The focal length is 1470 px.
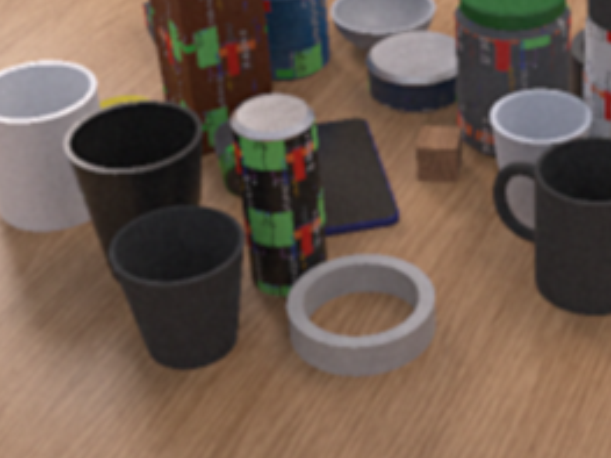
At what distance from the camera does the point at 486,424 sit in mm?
897

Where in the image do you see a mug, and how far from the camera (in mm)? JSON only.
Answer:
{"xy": [36, 145], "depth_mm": 1061}

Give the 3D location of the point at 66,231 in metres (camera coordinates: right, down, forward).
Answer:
(-0.170, 0.001, 1.102)

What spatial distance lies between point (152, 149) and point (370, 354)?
231mm

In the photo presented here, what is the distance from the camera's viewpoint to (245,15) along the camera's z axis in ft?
3.662

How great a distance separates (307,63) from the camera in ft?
4.072

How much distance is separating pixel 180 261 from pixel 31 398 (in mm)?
124

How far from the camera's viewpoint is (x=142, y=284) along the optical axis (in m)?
0.915

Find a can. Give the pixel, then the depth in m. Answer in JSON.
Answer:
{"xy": [414, 73], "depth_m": 1.178}

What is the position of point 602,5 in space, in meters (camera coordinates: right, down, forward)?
(0.199, -0.150, 0.968)

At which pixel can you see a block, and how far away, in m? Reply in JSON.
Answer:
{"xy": [440, 154], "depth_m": 1.096}

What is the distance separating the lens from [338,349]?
935mm

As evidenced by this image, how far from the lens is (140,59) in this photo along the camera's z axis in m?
1.303

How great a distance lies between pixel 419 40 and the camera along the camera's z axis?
4.006 feet

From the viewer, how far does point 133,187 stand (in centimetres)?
97.3
